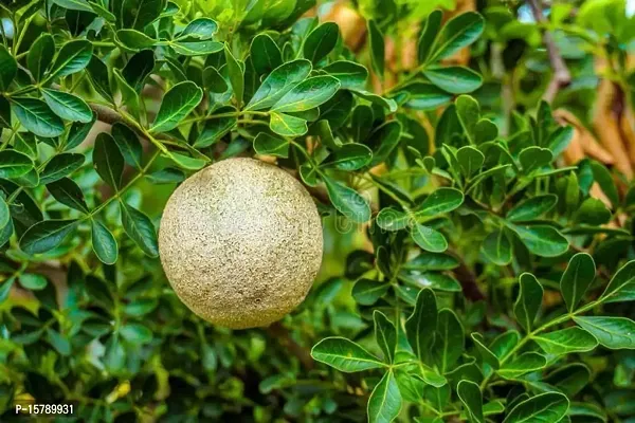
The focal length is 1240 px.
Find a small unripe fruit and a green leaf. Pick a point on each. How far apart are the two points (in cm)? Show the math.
Small unripe fruit: at (241, 243), depth ≈ 52.2 cm
Green leaf: at (344, 355), depth ≈ 54.4 cm
Gap across the image ≈ 6.6 cm
Depth gap = 54.4 - 52.2 = 2.2 cm
Straight-line distance = sqrt(gap across the image^2 + depth gap^2) = sqrt(6.6^2 + 2.2^2) = 7.0 cm
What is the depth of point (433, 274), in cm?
61.5
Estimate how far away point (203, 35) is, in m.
0.524
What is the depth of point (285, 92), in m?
0.527
